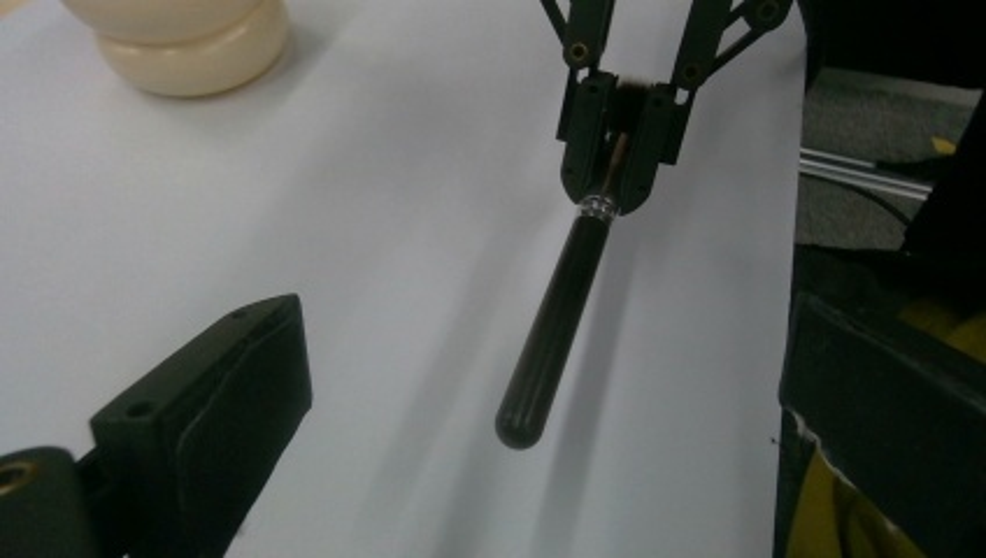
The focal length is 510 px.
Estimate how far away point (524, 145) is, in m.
0.27
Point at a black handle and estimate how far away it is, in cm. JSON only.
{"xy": [524, 408], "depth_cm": 12.2}
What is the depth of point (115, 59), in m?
0.27
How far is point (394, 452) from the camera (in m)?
0.18
